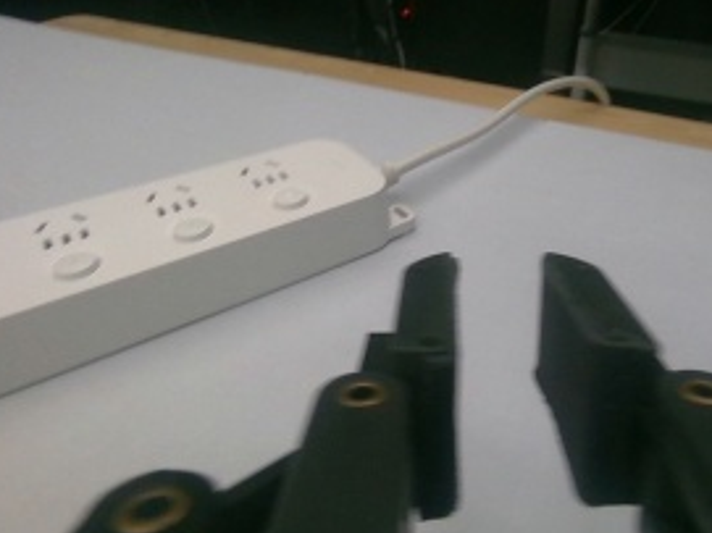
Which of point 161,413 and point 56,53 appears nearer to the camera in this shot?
point 161,413

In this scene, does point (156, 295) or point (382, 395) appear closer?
point (382, 395)

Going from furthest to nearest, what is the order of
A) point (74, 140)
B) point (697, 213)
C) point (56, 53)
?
point (56, 53) → point (74, 140) → point (697, 213)

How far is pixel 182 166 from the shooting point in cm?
35.3

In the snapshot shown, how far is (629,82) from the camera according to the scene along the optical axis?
1.61 metres

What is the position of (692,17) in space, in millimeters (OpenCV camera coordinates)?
(1038, -776, 1632)

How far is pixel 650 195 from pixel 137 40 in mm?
500

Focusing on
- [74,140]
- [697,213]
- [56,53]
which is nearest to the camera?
[697,213]

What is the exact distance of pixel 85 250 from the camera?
234mm

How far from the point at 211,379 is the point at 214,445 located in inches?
1.16

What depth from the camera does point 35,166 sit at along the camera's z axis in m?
0.36

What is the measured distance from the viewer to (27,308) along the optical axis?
20.7 centimetres

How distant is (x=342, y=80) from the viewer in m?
0.51

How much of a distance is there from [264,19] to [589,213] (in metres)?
1.55

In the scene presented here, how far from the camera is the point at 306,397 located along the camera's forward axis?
0.675 ft

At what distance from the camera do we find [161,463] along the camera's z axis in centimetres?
18.8

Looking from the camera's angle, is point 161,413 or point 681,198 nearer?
point 161,413

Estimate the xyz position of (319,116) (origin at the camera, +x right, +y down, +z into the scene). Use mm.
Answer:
(-24, -105, 409)

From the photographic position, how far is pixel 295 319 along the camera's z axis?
9.42 inches

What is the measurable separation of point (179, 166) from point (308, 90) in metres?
0.14

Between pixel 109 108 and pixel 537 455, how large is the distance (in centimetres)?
38.2

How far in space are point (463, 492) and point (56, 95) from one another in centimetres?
42.5

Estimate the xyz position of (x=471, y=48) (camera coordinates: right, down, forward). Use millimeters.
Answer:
(431, -809, 2074)
